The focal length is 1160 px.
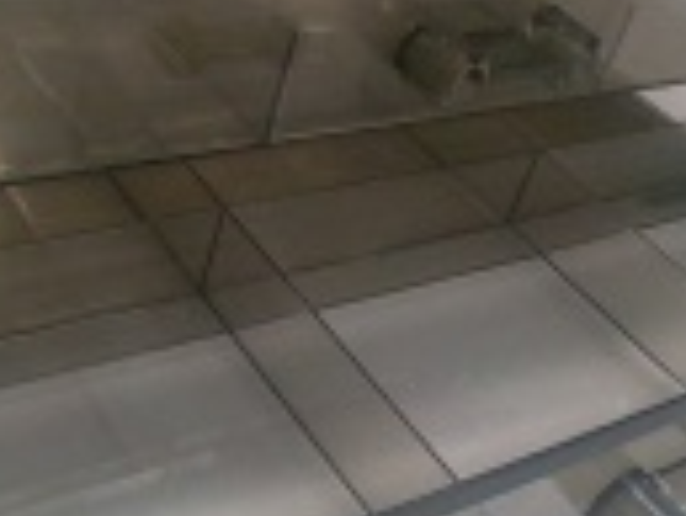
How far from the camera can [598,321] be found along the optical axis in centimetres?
22.2

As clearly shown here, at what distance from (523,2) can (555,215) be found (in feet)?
0.25

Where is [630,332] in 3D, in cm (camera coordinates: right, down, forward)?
(5.3, 1.4, 22.2)

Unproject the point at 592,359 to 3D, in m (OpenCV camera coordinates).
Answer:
(0.044, 0.018, 0.213)

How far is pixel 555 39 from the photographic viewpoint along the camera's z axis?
18.7 cm

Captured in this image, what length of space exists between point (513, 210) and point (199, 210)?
0.231 feet

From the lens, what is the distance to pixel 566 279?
0.756 ft

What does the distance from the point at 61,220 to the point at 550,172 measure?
99 millimetres

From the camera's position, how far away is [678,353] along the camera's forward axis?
8.68 inches

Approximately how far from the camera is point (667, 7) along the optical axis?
203 millimetres

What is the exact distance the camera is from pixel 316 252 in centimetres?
21.1

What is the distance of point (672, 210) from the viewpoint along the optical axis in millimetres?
263

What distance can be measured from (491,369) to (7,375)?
8.2cm

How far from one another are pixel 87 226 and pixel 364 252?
52mm

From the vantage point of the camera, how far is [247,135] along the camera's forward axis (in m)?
0.16

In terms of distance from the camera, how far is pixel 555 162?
0.24 metres

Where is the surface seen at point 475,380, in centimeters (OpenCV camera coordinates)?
(2.2, 2.0, 20.0)
